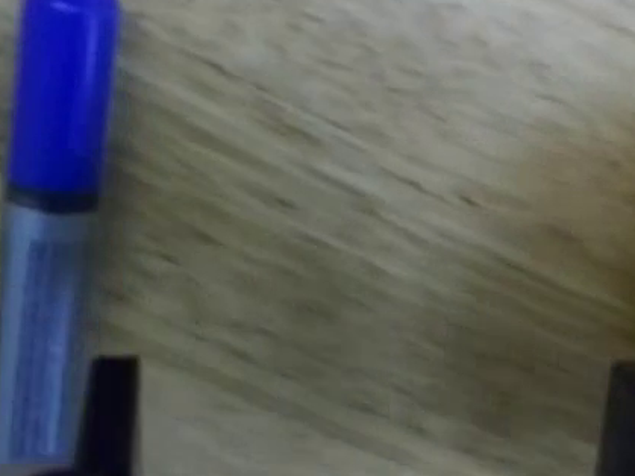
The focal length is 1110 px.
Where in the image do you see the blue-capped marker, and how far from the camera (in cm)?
(53,193), 19.4 cm

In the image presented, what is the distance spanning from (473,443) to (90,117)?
0.111 m

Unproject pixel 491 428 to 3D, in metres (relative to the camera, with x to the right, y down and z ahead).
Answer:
(0.037, 0.041, 0.244)

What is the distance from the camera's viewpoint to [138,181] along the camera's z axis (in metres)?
0.214

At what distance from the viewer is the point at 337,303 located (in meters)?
0.229

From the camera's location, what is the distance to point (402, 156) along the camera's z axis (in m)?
0.223

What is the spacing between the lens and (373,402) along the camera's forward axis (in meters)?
0.237

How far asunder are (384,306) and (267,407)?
0.105 ft

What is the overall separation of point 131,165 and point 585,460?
0.392 feet

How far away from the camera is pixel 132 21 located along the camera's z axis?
8.08 inches

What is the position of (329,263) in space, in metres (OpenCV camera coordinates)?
(0.002, 0.005, 0.226)

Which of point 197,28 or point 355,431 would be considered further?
point 355,431

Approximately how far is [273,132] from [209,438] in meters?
0.066

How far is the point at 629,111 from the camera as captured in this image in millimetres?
230

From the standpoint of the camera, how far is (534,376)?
0.243 metres

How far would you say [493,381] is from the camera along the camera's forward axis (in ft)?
0.791

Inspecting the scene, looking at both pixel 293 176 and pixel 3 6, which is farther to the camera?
pixel 293 176
